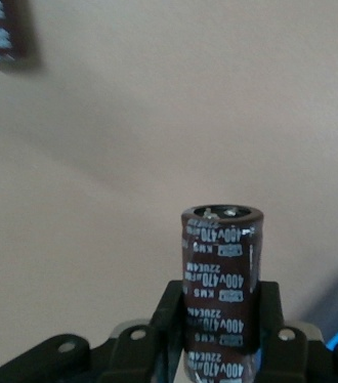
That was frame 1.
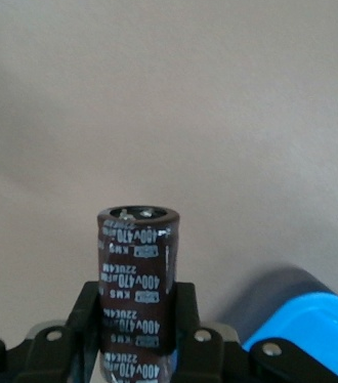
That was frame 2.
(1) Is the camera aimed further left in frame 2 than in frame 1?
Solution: no
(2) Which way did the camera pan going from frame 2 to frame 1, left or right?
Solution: left
